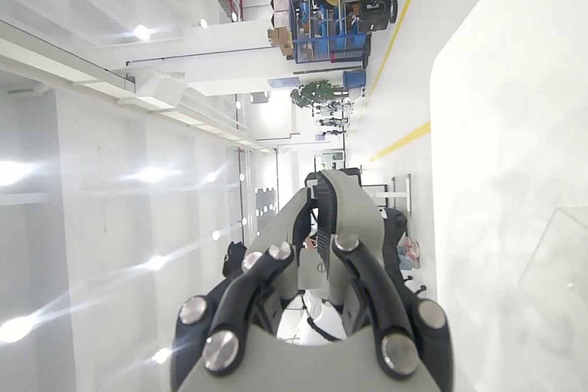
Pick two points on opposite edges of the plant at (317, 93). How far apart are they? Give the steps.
Physical size ≈ 109.6 cm
Edges: (293, 101), (334, 88)
Size in pixels = √((334 - 293)² + (101 - 88)²) = 43 px
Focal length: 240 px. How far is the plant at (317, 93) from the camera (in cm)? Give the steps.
Depth = focal length × physical size / size in pixels = 240 × 109.6 / 43 = 611.7 cm
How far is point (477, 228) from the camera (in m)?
0.353
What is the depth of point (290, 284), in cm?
8.7
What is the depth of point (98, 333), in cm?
357.8
